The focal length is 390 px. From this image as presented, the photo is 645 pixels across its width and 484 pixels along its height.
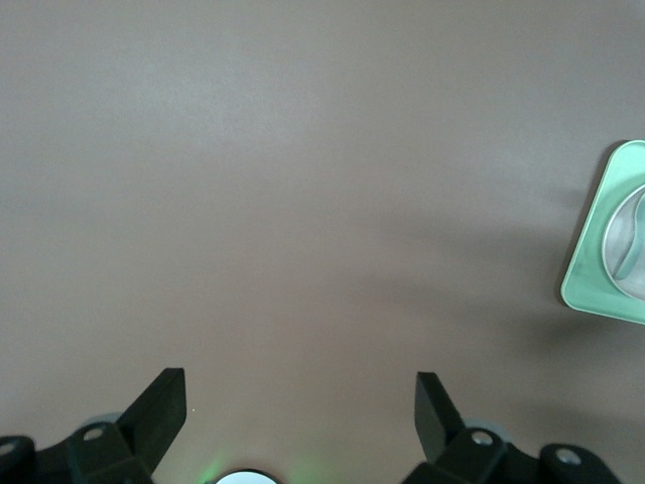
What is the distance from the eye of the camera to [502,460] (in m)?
0.100

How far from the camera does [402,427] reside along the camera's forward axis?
0.660 meters

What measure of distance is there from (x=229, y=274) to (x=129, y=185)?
206 millimetres

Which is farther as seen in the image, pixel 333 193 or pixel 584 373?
pixel 584 373

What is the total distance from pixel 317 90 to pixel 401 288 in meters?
0.327

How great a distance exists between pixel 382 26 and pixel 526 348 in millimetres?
544

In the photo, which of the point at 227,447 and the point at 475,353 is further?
the point at 227,447

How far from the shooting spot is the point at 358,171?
58.9 centimetres

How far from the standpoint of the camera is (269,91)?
1.874 ft

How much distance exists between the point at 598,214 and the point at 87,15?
31.68 inches

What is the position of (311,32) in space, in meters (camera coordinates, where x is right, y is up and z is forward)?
(-0.020, 0.305, 0.555)

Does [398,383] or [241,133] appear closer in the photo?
[241,133]

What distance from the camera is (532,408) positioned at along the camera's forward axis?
64.9cm

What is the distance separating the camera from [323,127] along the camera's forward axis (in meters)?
0.579

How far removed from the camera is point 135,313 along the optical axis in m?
0.638

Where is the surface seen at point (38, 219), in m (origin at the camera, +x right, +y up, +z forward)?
(-0.455, 0.043, 0.614)

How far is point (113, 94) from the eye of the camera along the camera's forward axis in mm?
577

